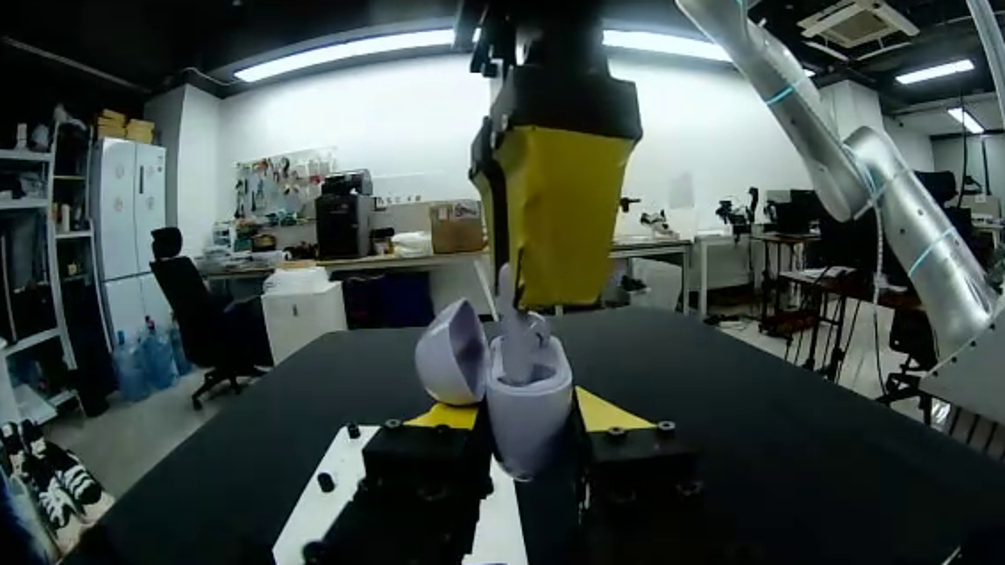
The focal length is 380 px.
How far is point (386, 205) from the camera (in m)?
2.928
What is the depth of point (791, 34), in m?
2.624
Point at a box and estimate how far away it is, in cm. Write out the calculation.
Pixel: (457, 221)
Opposite edges: (454, 201), (459, 251)
Size in pixels = sqrt((459 - 454)^2 + (251 - 201)^2) = 50 px
Actual size: about 33.0 cm
Distance from the camera = focal length * actual size / size in pixels = 380 * 33.0 / 50 = 250.8 cm
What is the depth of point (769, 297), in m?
2.864
